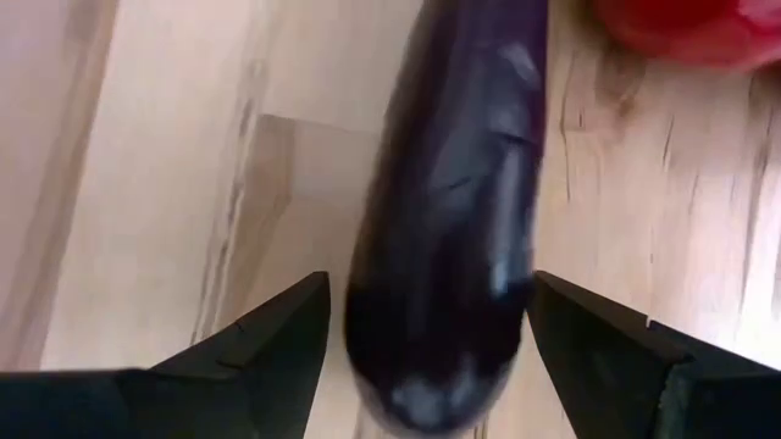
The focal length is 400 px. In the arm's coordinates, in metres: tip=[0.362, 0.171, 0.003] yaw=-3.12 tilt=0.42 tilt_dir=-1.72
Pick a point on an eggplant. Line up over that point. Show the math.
Eggplant: pixel (447, 233)
Going straight down, the gripper lands at: (436, 288)
Error right in the picture ≈ 0.000 m
Error up in the picture ≈ 0.014 m
Picture right, in the arm's axes = (cos(yaw), sin(yaw)) = (cos(-3.12), sin(-3.12)) = (-1.000, -0.022)
Picture up, in the arm's axes = (-sin(yaw), cos(yaw)) = (0.022, -1.000)
Move = error right × picture right + error up × picture up = 0.000 × (-1.000, -0.022) + 0.014 × (0.022, -1.000) = (0.000, -0.014) m
Goal = tip + move = (0.362, 0.171) + (0.000, -0.014) = (0.362, 0.157) m
Length of the move = √(0.000² + (-0.014)²) = 0.014 m
Lined up before moving (within 0.02 m)? 0.014 < 0.02, so yes
